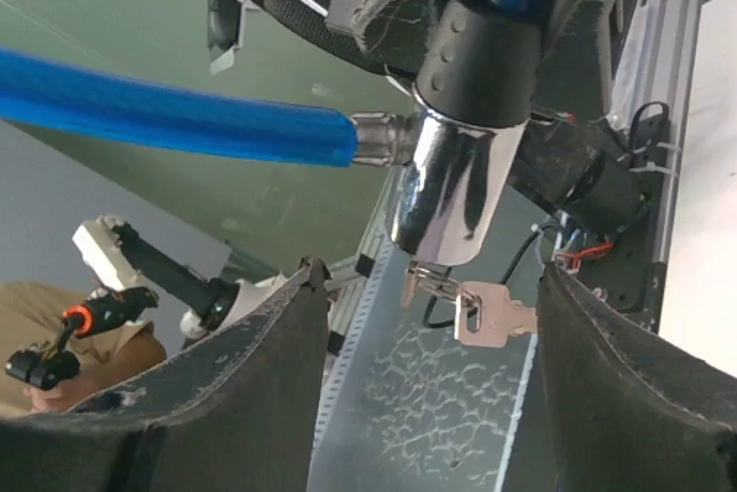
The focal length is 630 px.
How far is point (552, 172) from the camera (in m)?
0.479
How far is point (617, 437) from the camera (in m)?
0.085
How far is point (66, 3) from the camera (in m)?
1.483
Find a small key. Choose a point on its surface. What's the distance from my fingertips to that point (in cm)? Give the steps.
Where the fingertips would meet: pixel (434, 275), depth ~ 14.9 cm
Small key: pixel (497, 319), depth ~ 18.4 cm
Ahead = object depth - fingertip depth = 18.4 - 14.9 = 3.5 cm
Right of the fingertips ~ 1.8 cm
Down from the fingertips ~ 1.7 cm
Straight-line distance = sqrt(ahead**2 + right**2 + down**2) = sqrt(3.5**2 + 1.8**2 + 1.7**2) = 4.3 cm
